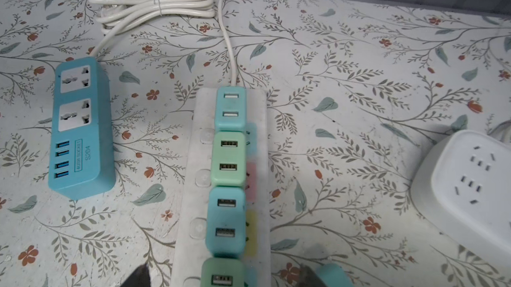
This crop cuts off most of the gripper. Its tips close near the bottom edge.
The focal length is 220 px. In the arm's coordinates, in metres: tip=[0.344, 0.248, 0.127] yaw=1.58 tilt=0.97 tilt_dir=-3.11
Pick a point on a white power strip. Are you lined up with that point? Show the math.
White power strip: pixel (481, 191)
Spot straight below the gripper: (223, 278)
Error right in the image: about 0.223 m
Error up in the image: about 0.061 m
Image right, in the arm's axes = (cos(yaw), sin(yaw)) = (cos(1.58), sin(1.58)) = (-0.009, 1.000)
Image up, in the arm's axes = (-sin(yaw), cos(yaw)) = (-1.000, -0.009)
Move = error right * image right + error up * image up = 0.223 * (-0.009, 1.000) + 0.061 * (-1.000, -0.009) = (-0.063, 0.222) m
Goal = tip + move = (0.344, 0.248) + (-0.063, 0.222) = (0.281, 0.470) m
Length of the move = sqrt((-0.063)^2 + 0.222^2) = 0.231 m
Lined up (within 0.02 m)? 0.231 >= 0.02, so no
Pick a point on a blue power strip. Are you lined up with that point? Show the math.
Blue power strip: pixel (82, 177)
Spot straight below the gripper: (223, 278)
Error right in the image: about -0.133 m
Error up in the image: about 0.080 m
Image right, in the arm's axes = (cos(yaw), sin(yaw)) = (cos(1.58), sin(1.58)) = (-0.009, 1.000)
Image up, in the arm's axes = (-sin(yaw), cos(yaw)) = (-1.000, -0.009)
Move = error right * image right + error up * image up = -0.133 * (-0.009, 1.000) + 0.080 * (-1.000, -0.009) = (-0.079, -0.134) m
Goal = tip + move = (0.344, 0.248) + (-0.079, -0.134) = (0.265, 0.114) m
Length of the move = sqrt((-0.079)^2 + (-0.134)^2) = 0.156 m
Lined up (within 0.02 m)? 0.156 >= 0.02, so no
